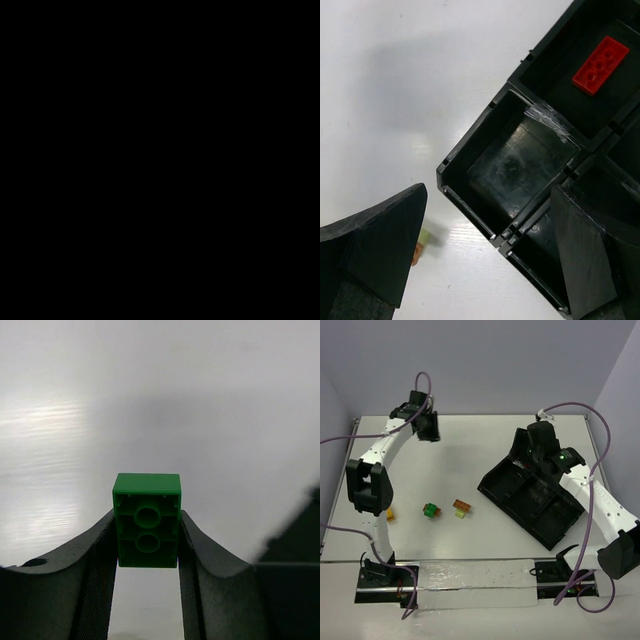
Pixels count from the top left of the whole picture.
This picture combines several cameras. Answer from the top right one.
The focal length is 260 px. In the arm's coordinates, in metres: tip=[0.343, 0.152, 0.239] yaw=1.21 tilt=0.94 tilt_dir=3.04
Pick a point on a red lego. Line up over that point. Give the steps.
Red lego: at (601, 61)
Spot straight below the gripper: (547, 176)
Error right in the image: about 0.069 m
Error up in the image: about 0.138 m
Image right, in the arm's axes = (cos(yaw), sin(yaw)) = (cos(1.21), sin(1.21)) = (0.353, 0.936)
Image up, in the arm's axes = (-sin(yaw), cos(yaw)) = (-0.936, 0.353)
Move = error right * image right + error up * image up = 0.069 * (0.353, 0.936) + 0.138 * (-0.936, 0.353) = (-0.105, 0.113) m
New position = tip + move = (0.343, 0.152) + (-0.105, 0.113) = (0.238, 0.265) m
Length of the move = sqrt((-0.105)^2 + 0.113^2) = 0.154 m
Lined up before the move (within 0.02 m)? 0.154 >= 0.02, so no
